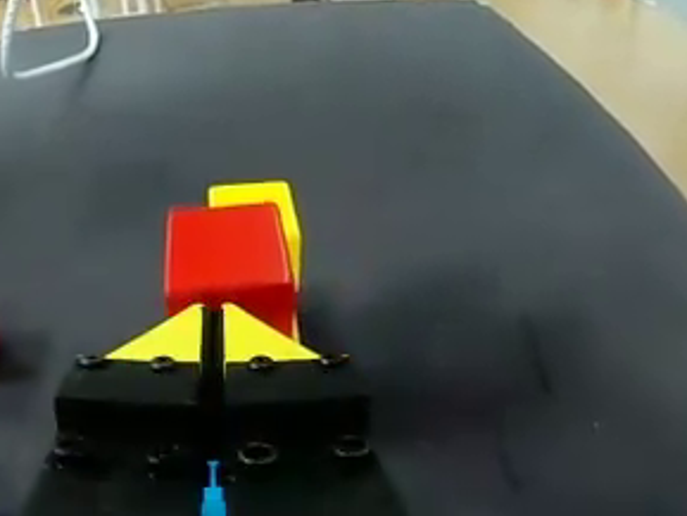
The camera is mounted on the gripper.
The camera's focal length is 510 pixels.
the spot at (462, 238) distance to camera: 29.5 centimetres
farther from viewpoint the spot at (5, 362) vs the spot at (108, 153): The spot at (108, 153)
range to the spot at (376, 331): 24.8 centimetres
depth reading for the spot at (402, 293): 26.5 centimetres
